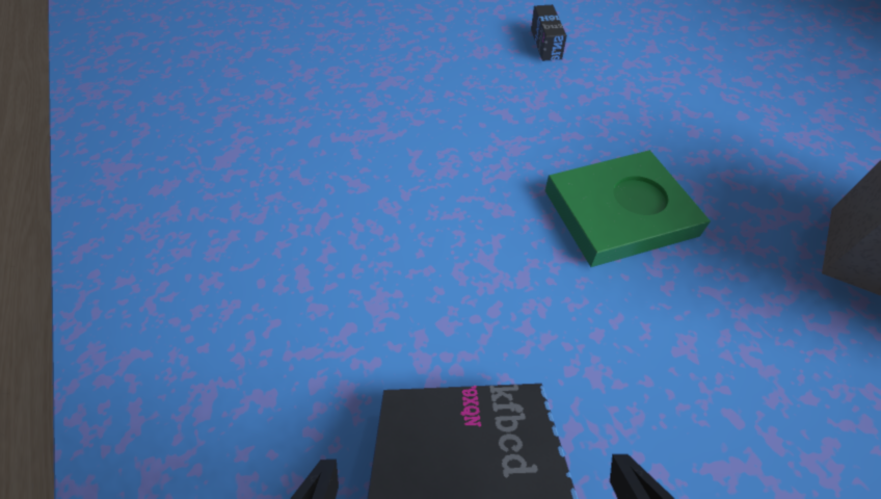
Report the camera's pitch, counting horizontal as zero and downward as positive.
About 54 deg
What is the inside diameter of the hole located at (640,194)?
About 3.4 cm
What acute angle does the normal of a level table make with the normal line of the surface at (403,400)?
About 29 deg
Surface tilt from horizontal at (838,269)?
About 90 deg
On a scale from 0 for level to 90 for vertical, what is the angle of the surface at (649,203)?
About 0 deg
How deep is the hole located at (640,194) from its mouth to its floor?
About 0.4 cm
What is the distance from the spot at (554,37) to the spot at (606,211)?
About 19.2 cm
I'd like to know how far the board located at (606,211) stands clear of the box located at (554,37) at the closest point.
About 14.2 cm
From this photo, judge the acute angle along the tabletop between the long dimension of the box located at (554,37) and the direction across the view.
About 86 deg
